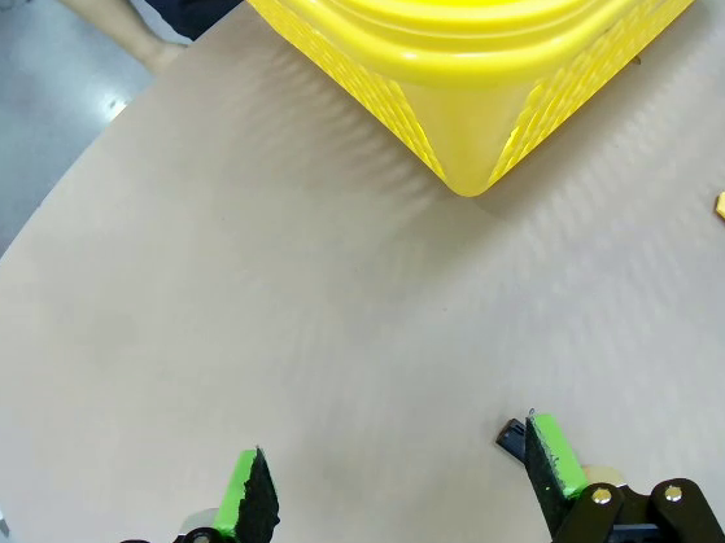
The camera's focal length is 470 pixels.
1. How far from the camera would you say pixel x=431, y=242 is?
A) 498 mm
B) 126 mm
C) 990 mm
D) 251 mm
D)
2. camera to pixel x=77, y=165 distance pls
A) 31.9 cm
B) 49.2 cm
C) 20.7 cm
A)
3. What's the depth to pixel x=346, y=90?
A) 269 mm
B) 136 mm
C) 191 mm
A)
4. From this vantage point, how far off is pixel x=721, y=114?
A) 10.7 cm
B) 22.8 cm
B)
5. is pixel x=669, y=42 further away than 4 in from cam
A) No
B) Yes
B)
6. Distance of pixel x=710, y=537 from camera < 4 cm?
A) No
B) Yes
A)
